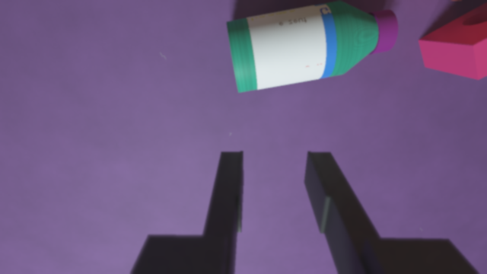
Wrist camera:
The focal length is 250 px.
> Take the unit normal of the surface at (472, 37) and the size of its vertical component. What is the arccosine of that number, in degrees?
around 90 deg
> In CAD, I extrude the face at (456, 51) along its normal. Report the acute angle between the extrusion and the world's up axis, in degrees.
around 90 deg
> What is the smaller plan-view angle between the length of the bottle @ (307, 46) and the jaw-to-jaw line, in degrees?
around 9 deg
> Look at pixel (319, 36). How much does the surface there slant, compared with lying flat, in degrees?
around 17 deg
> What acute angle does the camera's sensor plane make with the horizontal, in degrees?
around 25 deg
